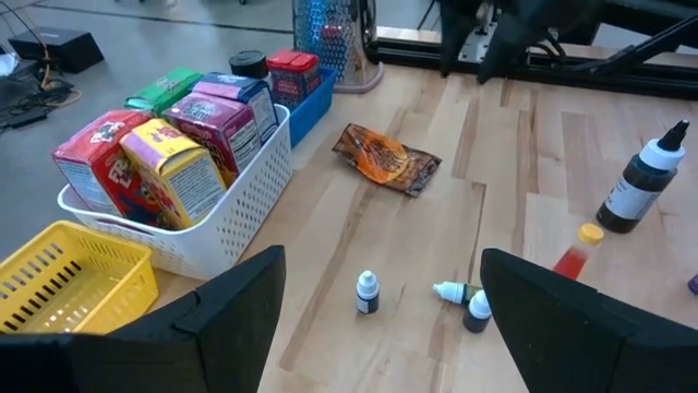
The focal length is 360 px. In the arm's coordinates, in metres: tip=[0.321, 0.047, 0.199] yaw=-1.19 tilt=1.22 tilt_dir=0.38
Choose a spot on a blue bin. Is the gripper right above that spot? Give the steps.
Blue bin: pixel (307, 115)
Spot straight below the gripper: below the picture
Error right in the picture ≈ -0.072 m
Error up in the picture ≈ 0.370 m
Picture right, in the arm's axes = (cos(yaw), sin(yaw)) = (cos(-1.19), sin(-1.19)) = (0.372, -0.928)
Picture up, in the arm's axes = (-sin(yaw), cos(yaw)) = (0.928, 0.372)
Move = error right · picture right + error up · picture up = -0.072 · (0.372, -0.928) + 0.370 · (0.928, 0.372) = (0.317, 0.204) m
Target = tip + move = (0.321, 0.047) + (0.317, 0.204) = (0.638, 0.251) m
Distance to move = √(0.317² + 0.204²) = 0.377 m
Lined up (within 0.02 m)? 0.377 ≥ 0.02, so no
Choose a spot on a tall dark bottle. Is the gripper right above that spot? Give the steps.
Tall dark bottle: pixel (650, 170)
Spot straight below the gripper: below the picture
Error right in the picture ≈ 0.245 m
Error up in the picture ≈ 0.173 m
Picture right, in the arm's axes = (cos(yaw), sin(yaw)) = (cos(-1.19), sin(-1.19)) = (0.372, -0.928)
Picture up, in the arm's axes = (-sin(yaw), cos(yaw)) = (0.928, 0.372)
Move = error right · picture right + error up · picture up = 0.245 · (0.372, -0.928) + 0.173 · (0.928, 0.372) = (0.252, -0.163) m
Target = tip + move = (0.321, 0.047) + (0.252, -0.163) = (0.573, -0.116) m
Distance to move = √(0.252² + (-0.163)²) = 0.300 m
Lined up (within 0.02 m)? 0.300 ≥ 0.02, so no
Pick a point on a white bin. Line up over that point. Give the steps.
White bin: pixel (197, 251)
Spot straight below the gripper: below the picture
Error right in the picture ≈ -0.141 m
Error up in the picture ≈ 0.129 m
Picture right, in the arm's axes = (cos(yaw), sin(yaw)) = (cos(-1.19), sin(-1.19)) = (0.372, -0.928)
Picture up, in the arm's axes = (-sin(yaw), cos(yaw)) = (0.928, 0.372)
Move = error right · picture right + error up · picture up = -0.141 · (0.372, -0.928) + 0.129 · (0.928, 0.372) = (0.067, 0.179) m
Target = tip + move = (0.321, 0.047) + (0.067, 0.179) = (0.388, 0.226) m
Distance to move = √(0.067² + 0.179²) = 0.191 m
Lined up to begin with (within 0.02 m)? 0.191 ≥ 0.02, so no
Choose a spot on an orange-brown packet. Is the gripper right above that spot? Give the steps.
Orange-brown packet: pixel (400, 167)
Spot straight below the gripper: below the picture
Error right in the picture ≈ 0.047 m
Error up in the picture ≈ 0.282 m
Picture right, in the arm's axes = (cos(yaw), sin(yaw)) = (cos(-1.19), sin(-1.19)) = (0.372, -0.928)
Picture up, in the arm's axes = (-sin(yaw), cos(yaw)) = (0.928, 0.372)
Move = error right · picture right + error up · picture up = 0.047 · (0.372, -0.928) + 0.282 · (0.928, 0.372) = (0.279, 0.061) m
Target = tip + move = (0.321, 0.047) + (0.279, 0.061) = (0.600, 0.108) m
Distance to move = √(0.279² + 0.061²) = 0.286 m
Lined up (within 0.02 m)? 0.286 ≥ 0.02, so no
